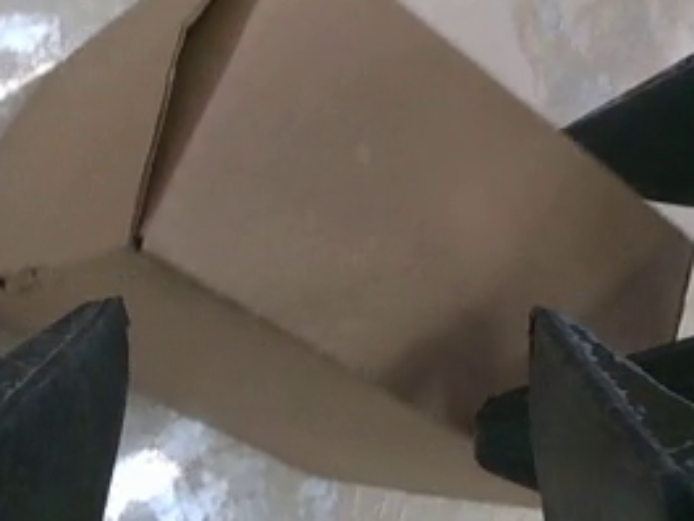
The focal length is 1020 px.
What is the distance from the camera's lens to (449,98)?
0.569 feet

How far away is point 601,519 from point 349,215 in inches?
2.72

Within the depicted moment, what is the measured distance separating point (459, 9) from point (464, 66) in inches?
5.81

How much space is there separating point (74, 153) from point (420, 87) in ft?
0.202

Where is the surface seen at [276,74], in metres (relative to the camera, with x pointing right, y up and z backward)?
(-0.011, 0.029, -0.155)

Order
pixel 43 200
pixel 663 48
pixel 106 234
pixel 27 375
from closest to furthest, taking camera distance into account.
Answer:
1. pixel 27 375
2. pixel 106 234
3. pixel 43 200
4. pixel 663 48

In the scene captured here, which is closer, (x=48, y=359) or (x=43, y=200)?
(x=48, y=359)

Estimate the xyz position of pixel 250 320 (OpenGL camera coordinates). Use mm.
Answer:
(-14, -9, -153)

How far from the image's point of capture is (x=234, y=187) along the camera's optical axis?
0.149 meters

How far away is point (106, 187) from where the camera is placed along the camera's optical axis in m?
0.158

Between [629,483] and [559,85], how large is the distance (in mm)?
261

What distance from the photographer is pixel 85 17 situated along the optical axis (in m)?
0.245

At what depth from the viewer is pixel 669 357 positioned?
0.467 feet

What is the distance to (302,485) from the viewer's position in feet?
0.883

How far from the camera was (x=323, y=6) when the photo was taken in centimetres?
16.1

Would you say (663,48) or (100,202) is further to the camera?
(663,48)

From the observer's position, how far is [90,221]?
0.519 feet

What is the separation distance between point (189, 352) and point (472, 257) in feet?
0.177

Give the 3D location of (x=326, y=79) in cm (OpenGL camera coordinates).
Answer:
(-0.3, 2.9, -16.0)

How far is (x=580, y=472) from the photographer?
114 millimetres

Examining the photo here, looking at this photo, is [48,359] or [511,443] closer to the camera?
[48,359]

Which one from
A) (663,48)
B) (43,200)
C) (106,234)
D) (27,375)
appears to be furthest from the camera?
(663,48)

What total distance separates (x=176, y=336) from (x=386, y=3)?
6.8 cm
